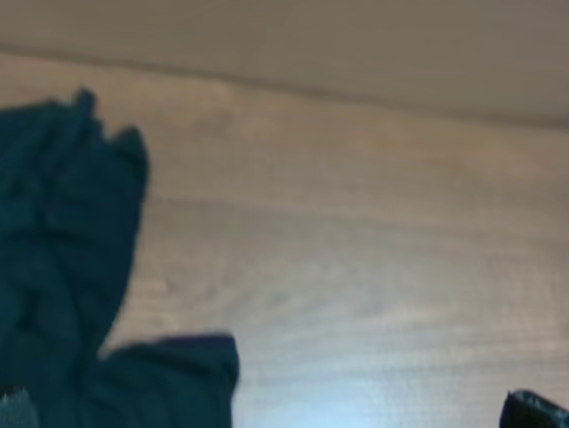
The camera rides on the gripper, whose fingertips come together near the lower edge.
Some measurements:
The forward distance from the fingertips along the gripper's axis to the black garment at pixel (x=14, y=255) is 27.0 centimetres.
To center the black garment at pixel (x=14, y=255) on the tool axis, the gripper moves 20.0 centimetres left and 11.3 centimetres down.
